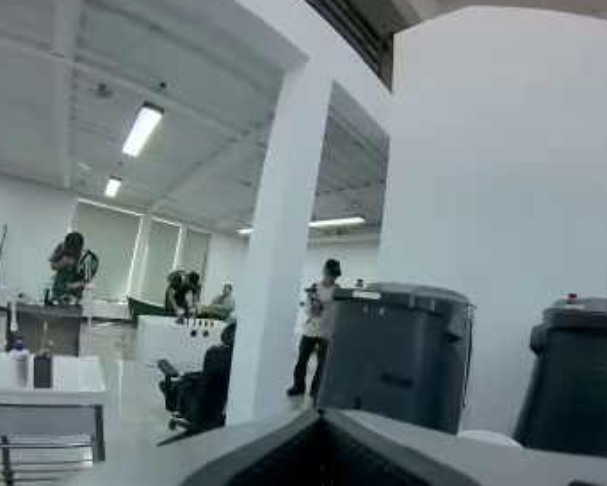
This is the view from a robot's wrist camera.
- what is the distance from camera to pixel (203, 234) minus the distance to pixel (226, 102)
Give it in meters. Roughly is fine. Digits only.
= 2.5
- In this picture, how far from the camera is pixel (321, 102)? Give it in meters. Roughly is fine. Digits only.
= 1.6
- What's the distance from my viewpoint to pixel (228, 271)? Give it in meters. Roughly is fine. Digits only.
= 4.7
- How far back from the lens is pixel (216, 248)? Give it in meters. Roughly is fine. Digits only.
= 4.7
- Quick one: pixel (219, 406) nearer the lens than pixel (374, 171)?
= yes
- What's the 3D distance pixel (219, 406) to pixel (228, 271)? Give it in meters. Roughly is fine. Digits only.
= 3.3
